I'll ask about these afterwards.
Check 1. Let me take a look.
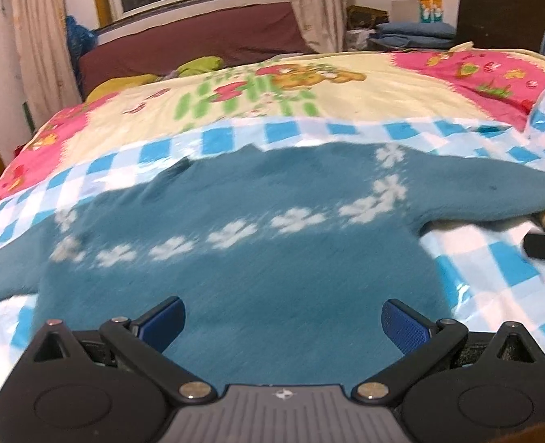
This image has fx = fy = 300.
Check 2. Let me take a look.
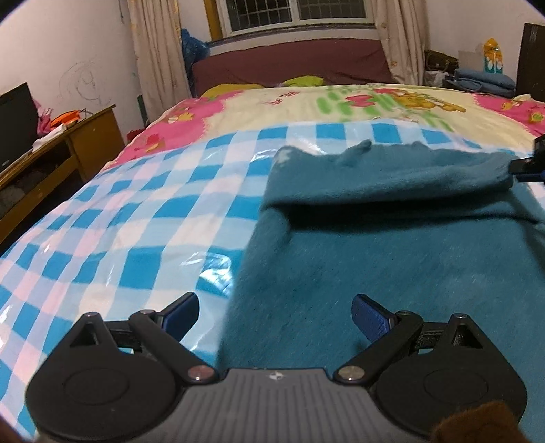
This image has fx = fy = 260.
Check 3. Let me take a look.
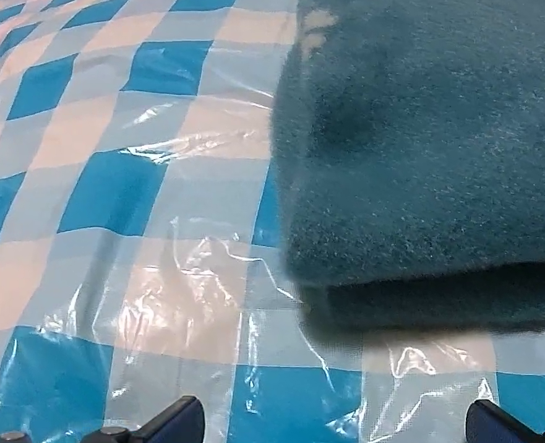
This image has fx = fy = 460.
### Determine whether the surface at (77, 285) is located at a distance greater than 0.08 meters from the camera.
yes

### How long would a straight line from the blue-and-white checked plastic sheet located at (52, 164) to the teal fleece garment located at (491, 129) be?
Around 0.249 meters.

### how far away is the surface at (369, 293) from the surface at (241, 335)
The distance is about 0.057 meters.

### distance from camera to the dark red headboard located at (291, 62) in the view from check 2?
1.740 meters from the camera.

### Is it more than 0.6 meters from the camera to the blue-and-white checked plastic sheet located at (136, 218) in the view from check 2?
no

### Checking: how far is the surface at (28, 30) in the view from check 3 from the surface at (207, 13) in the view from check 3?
~0.218 meters

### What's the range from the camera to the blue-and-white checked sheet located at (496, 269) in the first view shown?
Close to 0.243 meters.

